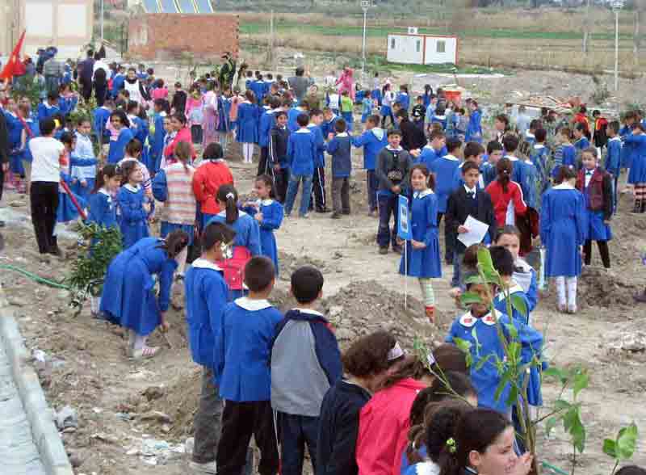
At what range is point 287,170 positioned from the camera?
1917 centimetres

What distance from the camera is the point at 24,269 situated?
13.6 m

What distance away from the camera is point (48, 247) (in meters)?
14.5

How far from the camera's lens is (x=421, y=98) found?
27234 mm

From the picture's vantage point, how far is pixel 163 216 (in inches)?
505

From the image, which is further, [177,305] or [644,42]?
[644,42]

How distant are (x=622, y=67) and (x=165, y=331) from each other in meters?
48.1

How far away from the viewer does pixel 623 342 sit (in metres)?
12.0

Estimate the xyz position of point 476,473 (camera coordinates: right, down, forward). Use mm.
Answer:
(624, 959, 4605)

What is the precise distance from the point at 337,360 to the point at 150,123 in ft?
46.5

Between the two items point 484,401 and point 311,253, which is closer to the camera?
point 484,401

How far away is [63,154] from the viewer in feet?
46.7

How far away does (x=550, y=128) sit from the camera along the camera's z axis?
19.7m

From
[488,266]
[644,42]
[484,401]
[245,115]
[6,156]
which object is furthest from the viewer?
[644,42]

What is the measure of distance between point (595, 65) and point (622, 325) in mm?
45120

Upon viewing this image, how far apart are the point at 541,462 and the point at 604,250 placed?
23.5 feet

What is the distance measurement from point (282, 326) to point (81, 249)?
6115 millimetres

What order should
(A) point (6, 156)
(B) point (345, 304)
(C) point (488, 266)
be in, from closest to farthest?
(C) point (488, 266) < (B) point (345, 304) < (A) point (6, 156)

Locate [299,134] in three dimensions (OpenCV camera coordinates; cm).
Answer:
(-37, -162, 1780)

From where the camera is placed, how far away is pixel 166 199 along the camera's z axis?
12.8 meters

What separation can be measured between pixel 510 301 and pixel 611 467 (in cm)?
376

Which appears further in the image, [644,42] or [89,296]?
[644,42]

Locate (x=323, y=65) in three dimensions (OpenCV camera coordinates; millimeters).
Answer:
(20, -8422, 55688)
